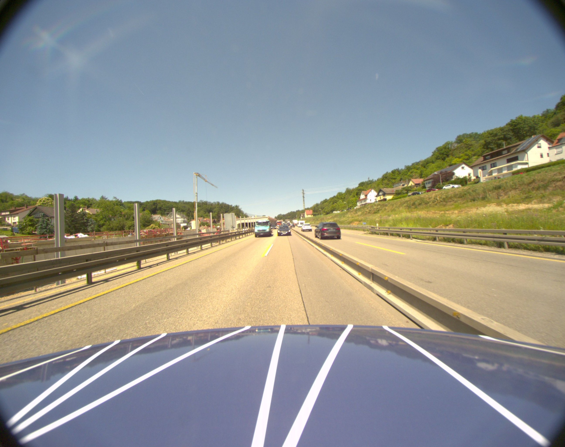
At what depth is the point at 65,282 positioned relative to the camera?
502 centimetres

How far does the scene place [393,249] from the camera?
1147 centimetres

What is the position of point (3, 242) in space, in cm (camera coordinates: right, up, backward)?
(-3129, -183, -2216)

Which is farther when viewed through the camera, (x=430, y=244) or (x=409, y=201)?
(x=409, y=201)

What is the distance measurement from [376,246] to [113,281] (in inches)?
527

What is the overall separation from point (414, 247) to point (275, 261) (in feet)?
29.2

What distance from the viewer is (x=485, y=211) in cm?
1700

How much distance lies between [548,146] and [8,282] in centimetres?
9235

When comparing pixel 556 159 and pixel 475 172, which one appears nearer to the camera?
pixel 556 159

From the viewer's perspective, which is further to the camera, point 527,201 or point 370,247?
point 527,201

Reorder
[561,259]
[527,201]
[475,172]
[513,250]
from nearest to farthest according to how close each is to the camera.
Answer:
[561,259], [513,250], [527,201], [475,172]

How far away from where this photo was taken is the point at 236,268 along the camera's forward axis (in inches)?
311

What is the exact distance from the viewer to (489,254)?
8803 millimetres

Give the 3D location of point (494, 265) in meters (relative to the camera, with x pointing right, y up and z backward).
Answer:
(7.27, -1.36, -6.84)

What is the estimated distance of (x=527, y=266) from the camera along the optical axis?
658 centimetres

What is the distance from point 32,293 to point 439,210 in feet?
181

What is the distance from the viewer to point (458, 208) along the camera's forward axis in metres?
38.1

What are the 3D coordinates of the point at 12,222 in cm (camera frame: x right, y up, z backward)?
(-10904, 141, -7967)

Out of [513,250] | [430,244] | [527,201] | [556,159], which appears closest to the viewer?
[513,250]

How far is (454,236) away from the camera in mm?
11426

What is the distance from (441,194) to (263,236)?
160 ft

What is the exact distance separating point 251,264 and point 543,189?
47685 millimetres

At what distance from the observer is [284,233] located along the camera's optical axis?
25.9 metres
